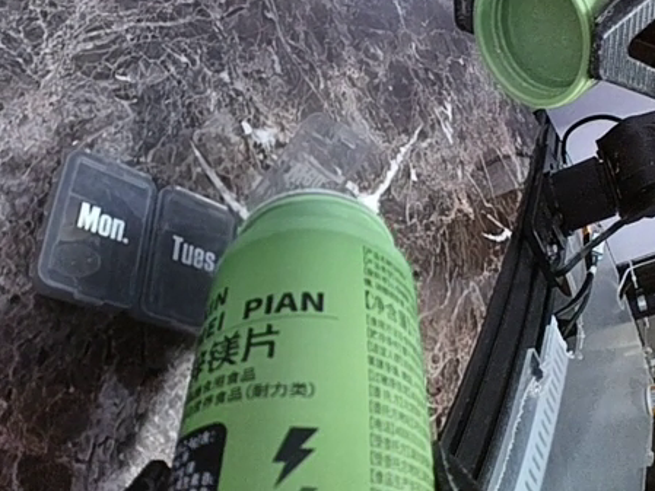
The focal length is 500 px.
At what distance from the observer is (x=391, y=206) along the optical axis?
26.4cm

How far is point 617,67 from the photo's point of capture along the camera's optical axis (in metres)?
0.125

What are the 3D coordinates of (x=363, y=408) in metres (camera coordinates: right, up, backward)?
(0.006, -0.026, -0.076)

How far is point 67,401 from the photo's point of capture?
12.0 centimetres

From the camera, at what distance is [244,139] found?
0.652 ft

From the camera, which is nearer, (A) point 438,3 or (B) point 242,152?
(B) point 242,152

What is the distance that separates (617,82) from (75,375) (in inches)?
7.05

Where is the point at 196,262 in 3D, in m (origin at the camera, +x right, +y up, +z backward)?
(-0.037, -0.005, -0.138)

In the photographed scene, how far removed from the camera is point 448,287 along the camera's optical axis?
28.4 centimetres

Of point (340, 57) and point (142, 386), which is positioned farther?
point (340, 57)

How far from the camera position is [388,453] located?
0.072m

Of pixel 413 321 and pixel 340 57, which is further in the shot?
pixel 340 57

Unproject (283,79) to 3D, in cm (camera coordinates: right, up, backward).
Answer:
(-2.0, 7.9, -22.8)

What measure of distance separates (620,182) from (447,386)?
28.0 cm

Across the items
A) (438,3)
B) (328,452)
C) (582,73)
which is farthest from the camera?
(438,3)

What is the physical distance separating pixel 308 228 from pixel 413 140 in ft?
0.716

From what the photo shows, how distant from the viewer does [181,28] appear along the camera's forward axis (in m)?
0.189

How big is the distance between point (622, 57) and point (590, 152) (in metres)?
0.598

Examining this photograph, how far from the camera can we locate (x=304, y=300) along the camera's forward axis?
90mm

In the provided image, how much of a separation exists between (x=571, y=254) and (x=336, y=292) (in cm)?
44.4

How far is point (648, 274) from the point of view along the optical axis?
666 millimetres

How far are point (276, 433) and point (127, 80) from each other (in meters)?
0.142

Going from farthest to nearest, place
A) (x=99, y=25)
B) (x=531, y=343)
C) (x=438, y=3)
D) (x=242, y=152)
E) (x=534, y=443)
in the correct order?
(x=438, y=3)
(x=531, y=343)
(x=534, y=443)
(x=242, y=152)
(x=99, y=25)
